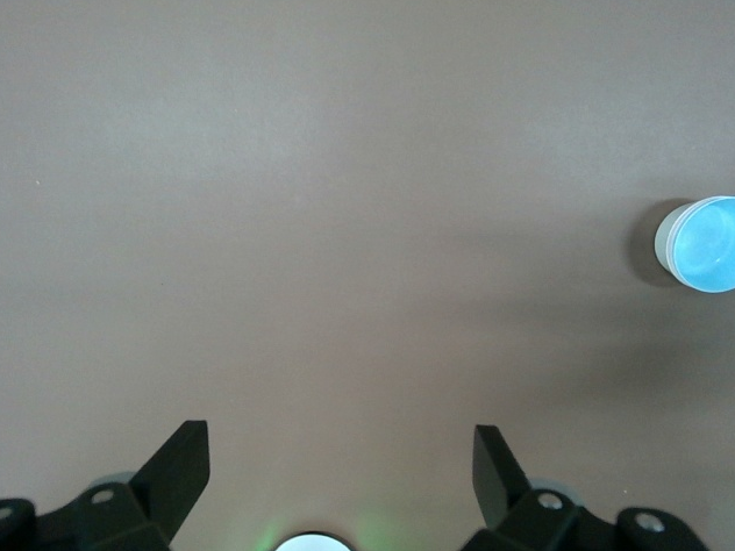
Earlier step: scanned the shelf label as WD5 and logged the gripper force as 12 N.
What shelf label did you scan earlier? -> The label was WD5.
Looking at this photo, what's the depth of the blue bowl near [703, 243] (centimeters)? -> The blue bowl near [703, 243] sits about 56 cm away.
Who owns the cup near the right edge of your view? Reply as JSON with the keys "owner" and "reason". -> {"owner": null, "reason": "The photo can't show who owns the cup."}
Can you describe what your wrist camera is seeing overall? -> I see a mostly bare, greyish surface with soft reflections and shadows on it. A white cup-like container with a light blue inside is at the right edge, partly cut off. My two black gripper fingers show at the bottom, with a bright white round shape and a faint green glow between them.
